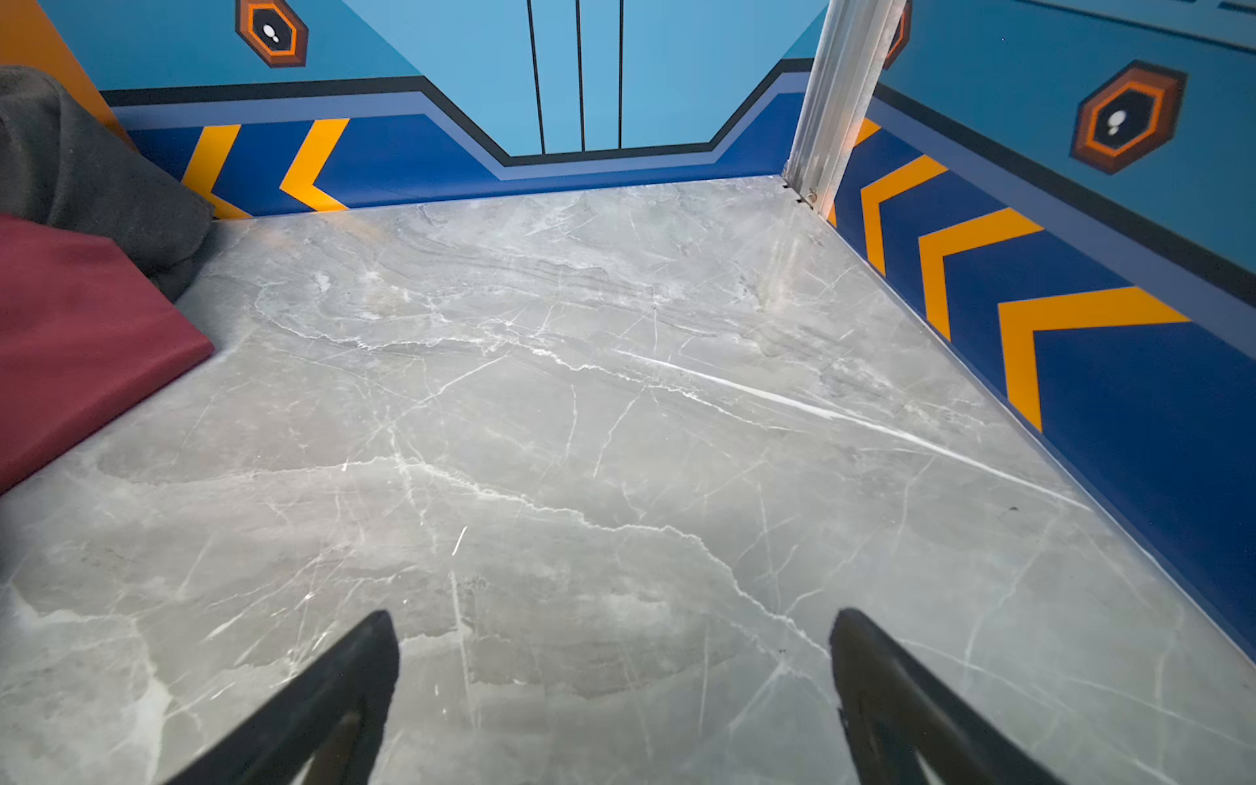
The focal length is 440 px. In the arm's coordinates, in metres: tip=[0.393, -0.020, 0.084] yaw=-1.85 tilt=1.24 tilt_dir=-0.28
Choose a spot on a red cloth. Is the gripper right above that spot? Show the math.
Red cloth: at (98, 341)
Going straight down, the gripper lands at: (610, 705)
Gap right in the picture ≈ -0.259 m
Gap up in the picture ≈ 0.140 m
Picture right, in the arm's axes = (cos(yaw), sin(yaw)) = (cos(-1.85), sin(-1.85)) = (-0.276, -0.961)
Picture up, in the arm's axes = (-sin(yaw), cos(yaw)) = (0.961, -0.276)
Move = gap right × picture right + gap up × picture up = -0.259 × (-0.276, -0.961) + 0.140 × (0.961, -0.276) = (0.206, 0.210) m
Goal = tip + move = (0.393, -0.020) + (0.206, 0.210) = (0.599, 0.190) m
Length of the move = √(0.206² + 0.210²) = 0.294 m
Lined up (within 0.02 m)? 0.294 ≥ 0.02, so no
